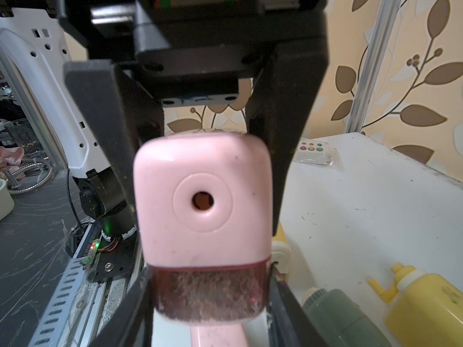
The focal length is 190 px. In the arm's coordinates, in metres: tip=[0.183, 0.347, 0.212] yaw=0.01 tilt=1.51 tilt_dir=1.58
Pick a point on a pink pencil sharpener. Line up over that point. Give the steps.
Pink pencil sharpener: at (204, 183)
Going straight down, the gripper lands at: (211, 281)
Offset right in the picture ≈ 0.002 m
Offset up in the picture ≈ 0.001 m
Picture right, in the arm's axes = (cos(yaw), sin(yaw)) = (cos(0.01), sin(0.01)) = (1.000, 0.010)
Picture up, in the arm's axes = (-sin(yaw), cos(yaw)) = (-0.010, 1.000)
Move = offset right × picture right + offset up × picture up = 0.002 × (1.000, 0.010) + 0.001 × (-0.010, 1.000) = (0.002, 0.001) m
Target = tip + move = (0.183, 0.347) + (0.002, 0.001) = (0.185, 0.348) m
Distance to move = √(0.002² + 0.001²) = 0.002 m
Already lined up (within 0.02 m)? 0.002 < 0.02, so yes
